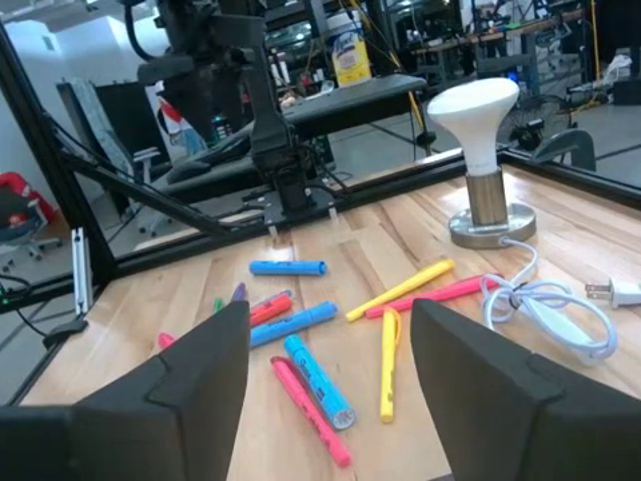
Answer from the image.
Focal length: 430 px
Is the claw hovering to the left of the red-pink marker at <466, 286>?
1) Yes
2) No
1
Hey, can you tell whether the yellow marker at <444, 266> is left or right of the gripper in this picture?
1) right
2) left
1
